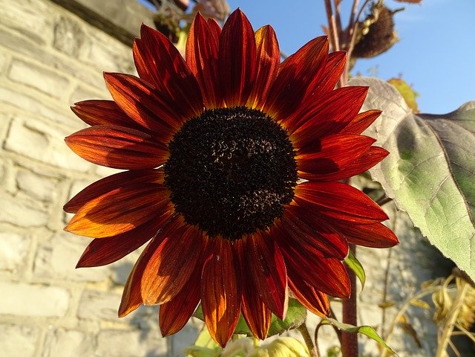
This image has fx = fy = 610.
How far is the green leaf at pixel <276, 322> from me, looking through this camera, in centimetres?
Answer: Its depth is about 28.2 centimetres.
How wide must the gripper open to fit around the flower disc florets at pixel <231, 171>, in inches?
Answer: My estimate is 2.4 inches.
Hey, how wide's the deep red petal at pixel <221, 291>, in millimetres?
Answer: 18 millimetres wide.
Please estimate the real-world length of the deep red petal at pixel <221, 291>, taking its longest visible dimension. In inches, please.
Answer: Around 1.9 inches long.
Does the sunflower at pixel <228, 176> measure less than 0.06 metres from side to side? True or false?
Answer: false
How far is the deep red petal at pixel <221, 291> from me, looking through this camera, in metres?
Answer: Its depth is about 0.276 metres.
